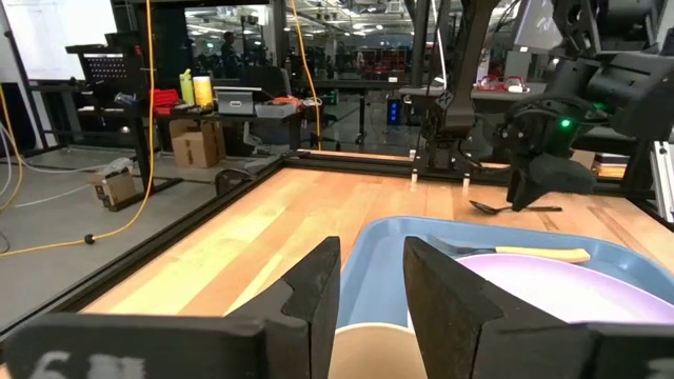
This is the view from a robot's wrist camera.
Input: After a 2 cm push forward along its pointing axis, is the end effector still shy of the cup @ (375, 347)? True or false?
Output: true
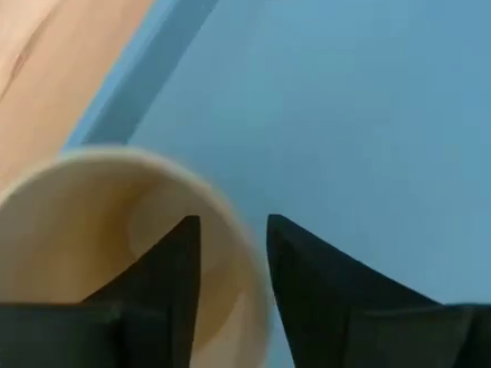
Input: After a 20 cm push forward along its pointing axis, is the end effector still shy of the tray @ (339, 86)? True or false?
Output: false
